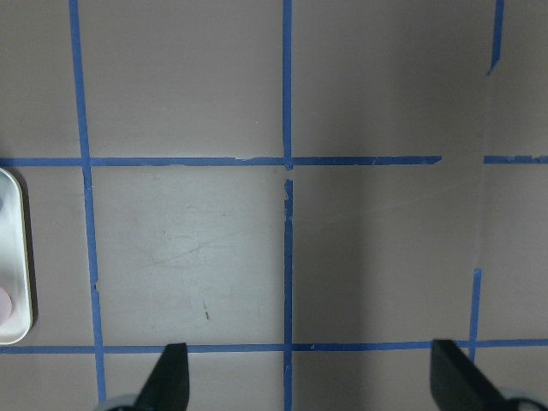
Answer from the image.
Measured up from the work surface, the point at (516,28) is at 0 mm.
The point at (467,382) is 379 mm above the work surface.
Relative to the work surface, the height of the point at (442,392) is 367 mm.
